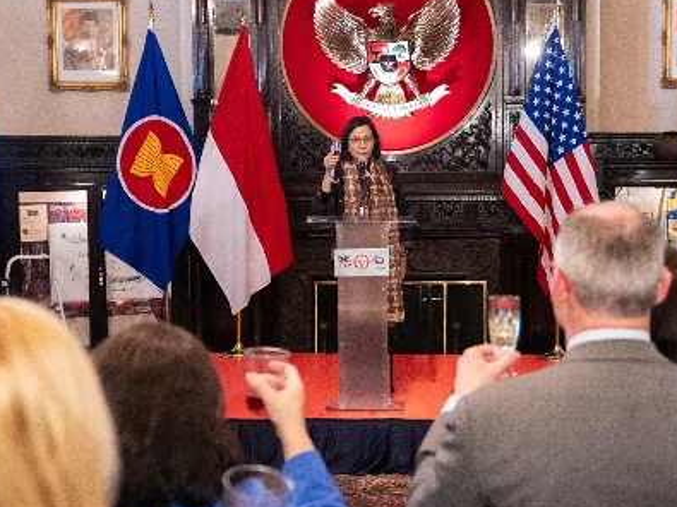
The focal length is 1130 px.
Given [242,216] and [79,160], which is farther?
[79,160]

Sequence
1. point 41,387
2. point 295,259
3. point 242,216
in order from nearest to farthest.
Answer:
point 41,387 < point 242,216 < point 295,259

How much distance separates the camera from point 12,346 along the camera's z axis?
1.02m

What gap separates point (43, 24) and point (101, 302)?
2.15m

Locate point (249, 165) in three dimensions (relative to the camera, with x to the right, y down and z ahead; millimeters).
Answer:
(-510, -506, 6522)

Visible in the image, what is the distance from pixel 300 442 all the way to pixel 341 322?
3.03m

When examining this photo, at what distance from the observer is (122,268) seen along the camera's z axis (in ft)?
27.1

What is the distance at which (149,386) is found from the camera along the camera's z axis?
1673 millimetres

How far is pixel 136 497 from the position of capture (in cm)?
163

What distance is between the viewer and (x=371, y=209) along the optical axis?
5.60 meters

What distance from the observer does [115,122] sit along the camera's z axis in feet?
28.0

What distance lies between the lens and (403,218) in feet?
17.1

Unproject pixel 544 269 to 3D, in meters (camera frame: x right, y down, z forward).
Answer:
(1.23, 0.10, 6.69)

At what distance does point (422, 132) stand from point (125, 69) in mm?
2240

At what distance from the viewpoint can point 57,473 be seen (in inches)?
40.1

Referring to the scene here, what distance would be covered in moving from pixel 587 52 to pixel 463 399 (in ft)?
21.5

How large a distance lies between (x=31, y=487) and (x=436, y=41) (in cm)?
735

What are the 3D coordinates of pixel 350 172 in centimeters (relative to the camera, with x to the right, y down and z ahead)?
(6, -40, 563)

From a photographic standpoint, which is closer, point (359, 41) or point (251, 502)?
point (251, 502)

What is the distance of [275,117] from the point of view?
8.06m

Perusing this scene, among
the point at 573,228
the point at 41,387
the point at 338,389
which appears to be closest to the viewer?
the point at 41,387

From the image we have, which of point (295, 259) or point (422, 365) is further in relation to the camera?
point (295, 259)

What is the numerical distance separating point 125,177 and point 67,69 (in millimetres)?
2370
